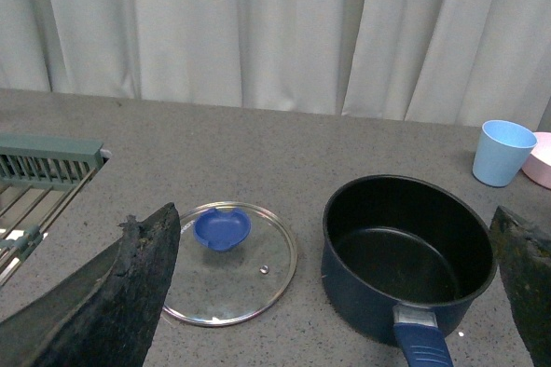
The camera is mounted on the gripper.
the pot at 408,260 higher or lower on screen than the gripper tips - lower
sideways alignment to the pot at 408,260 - right 5 inches
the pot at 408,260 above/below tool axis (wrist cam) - down 10 inches
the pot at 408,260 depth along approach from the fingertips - 9 inches
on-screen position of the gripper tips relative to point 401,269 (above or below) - above
